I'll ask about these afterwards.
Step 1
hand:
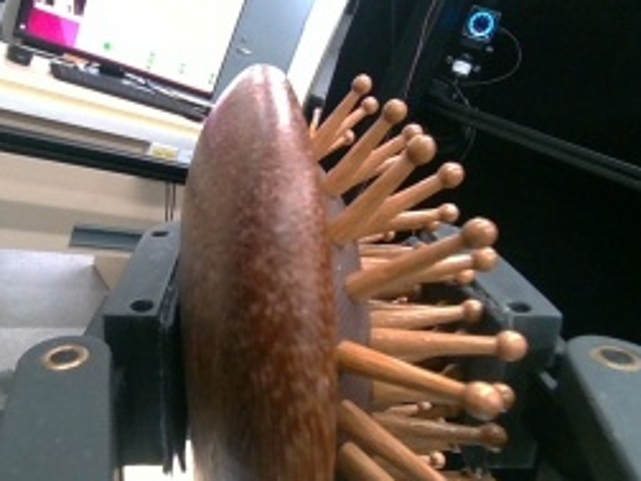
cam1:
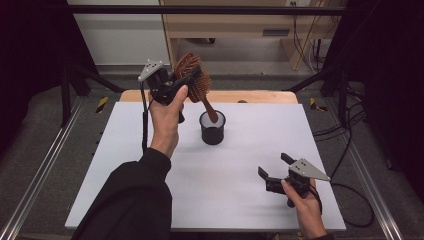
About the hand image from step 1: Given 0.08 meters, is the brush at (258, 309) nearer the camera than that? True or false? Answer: true
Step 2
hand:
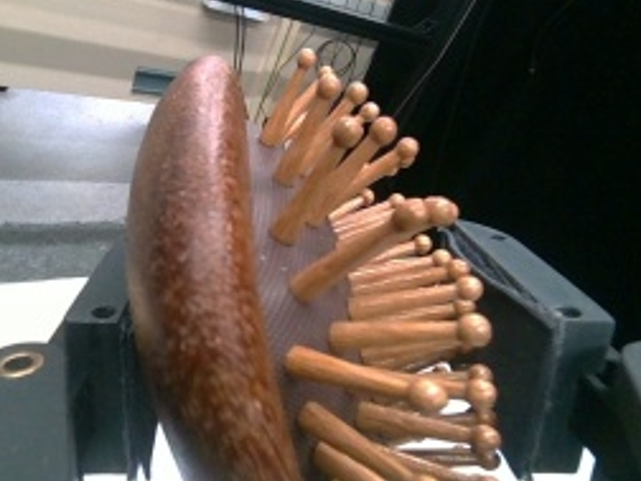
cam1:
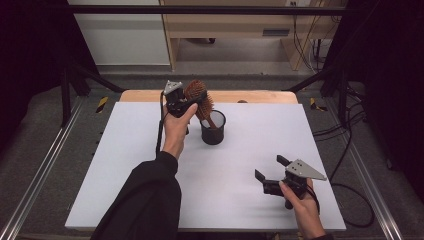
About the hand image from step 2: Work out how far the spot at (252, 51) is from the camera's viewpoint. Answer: 1.42 meters
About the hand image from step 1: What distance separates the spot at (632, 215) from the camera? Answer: 1.13 meters
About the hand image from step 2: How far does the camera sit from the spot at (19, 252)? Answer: 1.21 meters
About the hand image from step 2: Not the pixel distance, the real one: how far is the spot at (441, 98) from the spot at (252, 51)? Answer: 0.49 meters
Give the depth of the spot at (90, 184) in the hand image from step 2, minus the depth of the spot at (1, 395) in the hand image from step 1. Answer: 0.26 meters
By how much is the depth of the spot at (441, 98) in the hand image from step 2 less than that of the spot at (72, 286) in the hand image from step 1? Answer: 0.55 meters
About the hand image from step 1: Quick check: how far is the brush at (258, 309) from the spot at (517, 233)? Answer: 1.33 meters
